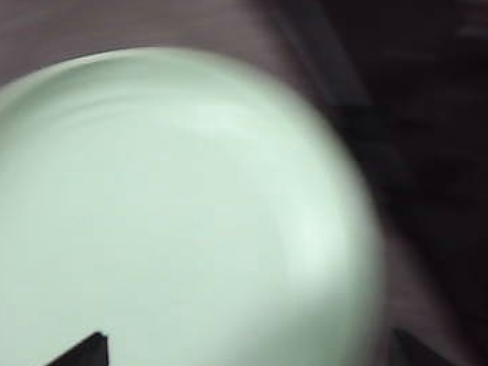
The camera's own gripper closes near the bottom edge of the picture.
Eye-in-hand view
* **the green plate near (x=127, y=275) distance along gripper axis:** 5.9 in
* **the rack near (x=455, y=152) distance along gripper axis:** 8.1 in
* **the rack near (x=455, y=152) horizontal side vs hand:** right
